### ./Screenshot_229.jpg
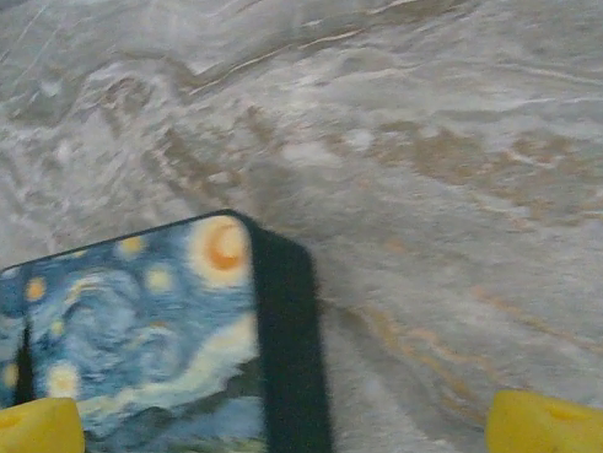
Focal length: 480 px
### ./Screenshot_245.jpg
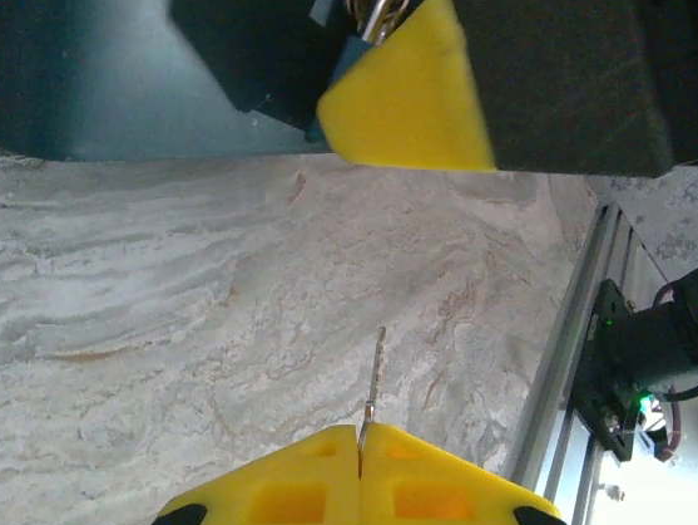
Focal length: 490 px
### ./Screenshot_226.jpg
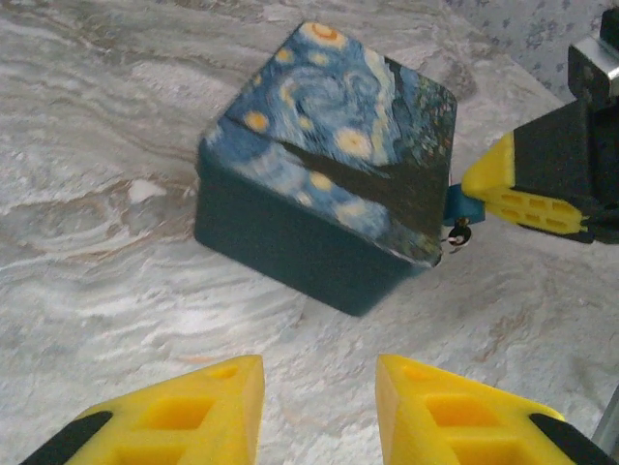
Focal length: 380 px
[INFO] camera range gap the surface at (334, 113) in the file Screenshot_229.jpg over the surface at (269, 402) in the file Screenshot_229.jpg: 98 mm
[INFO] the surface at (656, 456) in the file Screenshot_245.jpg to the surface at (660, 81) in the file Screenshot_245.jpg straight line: 465 mm
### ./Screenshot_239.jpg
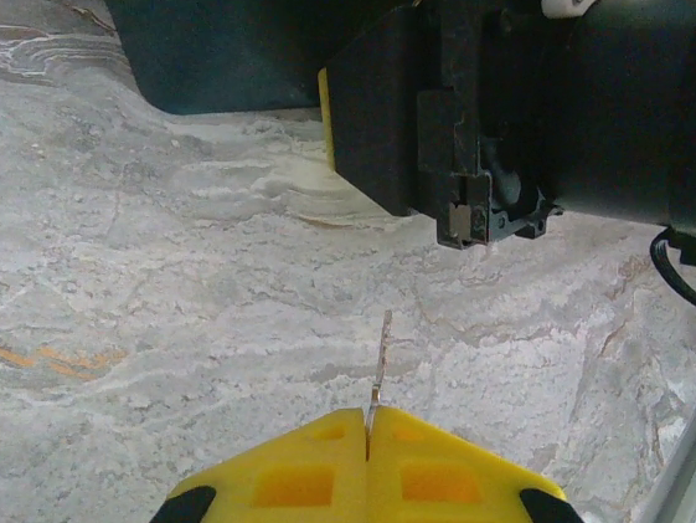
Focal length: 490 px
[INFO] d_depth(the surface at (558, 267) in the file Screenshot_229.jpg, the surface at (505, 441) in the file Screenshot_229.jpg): 131 mm
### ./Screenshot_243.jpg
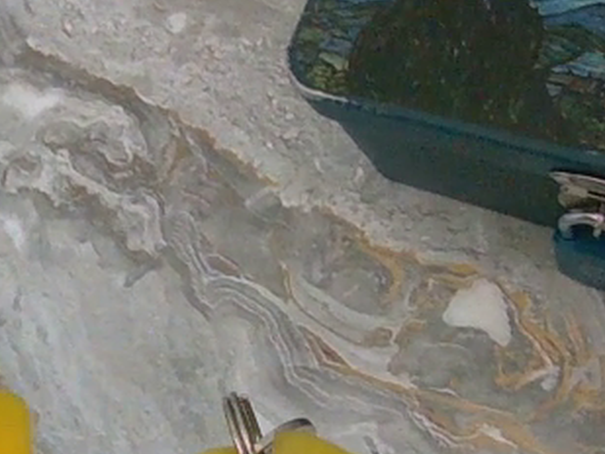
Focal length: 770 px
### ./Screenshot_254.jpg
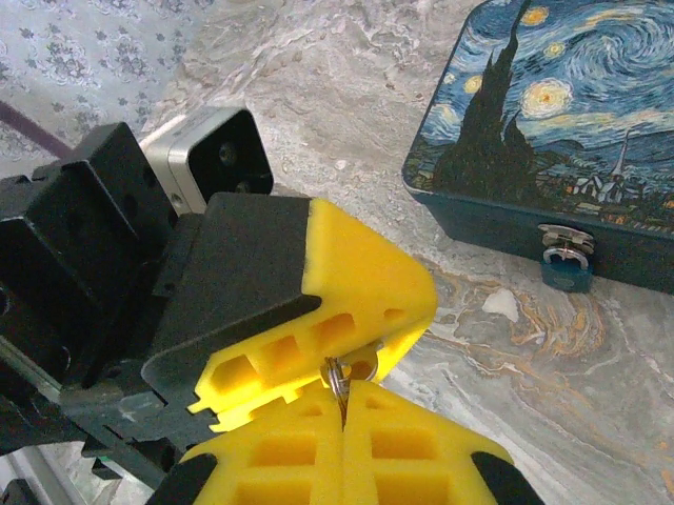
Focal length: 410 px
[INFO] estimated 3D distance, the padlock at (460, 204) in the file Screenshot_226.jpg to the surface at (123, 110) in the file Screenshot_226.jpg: 234 mm
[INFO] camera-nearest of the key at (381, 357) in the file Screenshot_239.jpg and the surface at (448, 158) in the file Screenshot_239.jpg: the surface at (448, 158) in the file Screenshot_239.jpg
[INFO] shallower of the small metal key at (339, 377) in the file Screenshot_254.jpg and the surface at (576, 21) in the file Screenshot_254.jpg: the small metal key at (339, 377) in the file Screenshot_254.jpg
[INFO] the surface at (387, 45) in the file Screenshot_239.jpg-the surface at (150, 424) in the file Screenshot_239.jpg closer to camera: the surface at (387, 45) in the file Screenshot_239.jpg
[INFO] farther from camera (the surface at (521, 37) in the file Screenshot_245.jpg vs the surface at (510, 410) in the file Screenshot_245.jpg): the surface at (510, 410) in the file Screenshot_245.jpg
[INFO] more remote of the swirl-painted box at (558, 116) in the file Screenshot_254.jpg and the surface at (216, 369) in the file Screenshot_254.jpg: the swirl-painted box at (558, 116) in the file Screenshot_254.jpg
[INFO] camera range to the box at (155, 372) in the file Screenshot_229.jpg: 208 mm
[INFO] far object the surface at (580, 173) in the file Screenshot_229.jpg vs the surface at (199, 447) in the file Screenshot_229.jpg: the surface at (580, 173) in the file Screenshot_229.jpg
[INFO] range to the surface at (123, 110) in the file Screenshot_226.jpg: 267 mm
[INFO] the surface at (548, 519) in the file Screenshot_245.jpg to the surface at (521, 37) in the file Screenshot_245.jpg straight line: 69 mm
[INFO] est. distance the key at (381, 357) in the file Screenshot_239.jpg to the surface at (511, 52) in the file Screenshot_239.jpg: 114 mm
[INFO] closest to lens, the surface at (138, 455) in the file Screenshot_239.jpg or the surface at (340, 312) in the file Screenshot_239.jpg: the surface at (138, 455) in the file Screenshot_239.jpg
